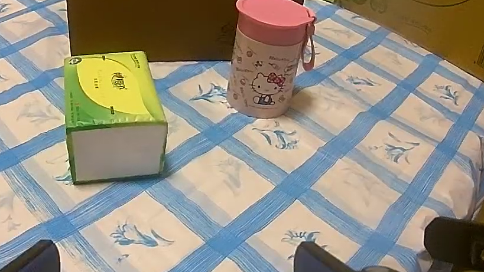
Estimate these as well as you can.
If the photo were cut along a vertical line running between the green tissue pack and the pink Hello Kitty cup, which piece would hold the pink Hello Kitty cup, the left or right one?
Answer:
Right
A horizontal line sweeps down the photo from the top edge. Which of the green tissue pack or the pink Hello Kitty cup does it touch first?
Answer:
The pink Hello Kitty cup
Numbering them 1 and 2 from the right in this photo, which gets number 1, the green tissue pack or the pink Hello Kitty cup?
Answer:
The pink Hello Kitty cup
